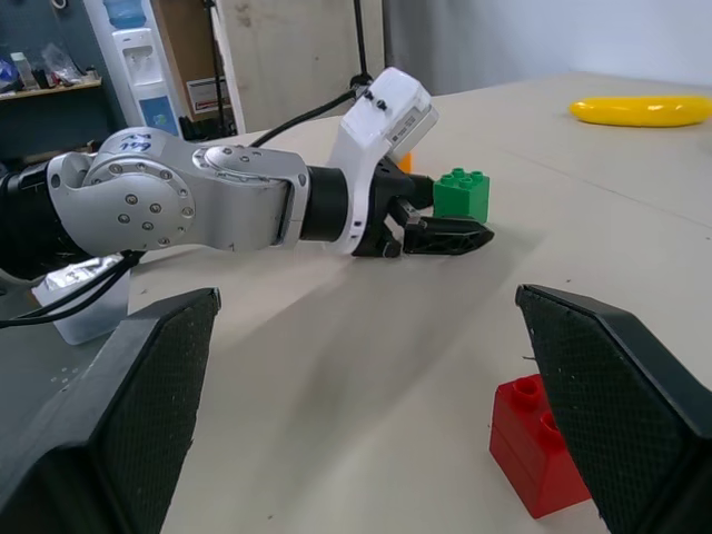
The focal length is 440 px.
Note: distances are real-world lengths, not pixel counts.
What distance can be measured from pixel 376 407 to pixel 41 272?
0.199 meters

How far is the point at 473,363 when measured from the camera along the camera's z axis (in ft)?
0.723

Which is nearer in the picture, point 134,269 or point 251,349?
point 251,349

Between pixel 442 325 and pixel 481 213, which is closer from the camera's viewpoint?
pixel 442 325

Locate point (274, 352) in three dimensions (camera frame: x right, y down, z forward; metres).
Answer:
(-0.043, 0.048, 0.244)

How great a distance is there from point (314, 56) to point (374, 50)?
14.4 centimetres

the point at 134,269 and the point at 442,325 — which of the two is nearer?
the point at 442,325

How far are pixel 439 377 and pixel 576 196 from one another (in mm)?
244

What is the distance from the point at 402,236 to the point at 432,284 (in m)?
0.048

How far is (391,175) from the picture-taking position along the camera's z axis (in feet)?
0.944

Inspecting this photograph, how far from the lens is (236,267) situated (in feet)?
1.064

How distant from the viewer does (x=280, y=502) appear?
0.170 meters

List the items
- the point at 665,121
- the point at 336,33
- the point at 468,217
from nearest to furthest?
the point at 468,217
the point at 665,121
the point at 336,33

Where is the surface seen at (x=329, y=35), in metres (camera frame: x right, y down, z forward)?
(-0.048, -0.515, 0.982)

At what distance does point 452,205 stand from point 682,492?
0.281m

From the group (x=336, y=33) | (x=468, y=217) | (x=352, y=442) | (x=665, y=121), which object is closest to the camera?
(x=352, y=442)

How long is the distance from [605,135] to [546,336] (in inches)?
20.01

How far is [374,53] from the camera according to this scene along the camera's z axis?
1.029 m

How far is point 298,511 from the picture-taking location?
0.546 feet

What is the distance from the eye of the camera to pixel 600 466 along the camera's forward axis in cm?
7.2

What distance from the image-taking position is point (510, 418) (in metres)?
0.156

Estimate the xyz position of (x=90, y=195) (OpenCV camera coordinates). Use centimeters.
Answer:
(-13.2, -3.5, 22.1)

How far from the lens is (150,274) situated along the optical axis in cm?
32.7
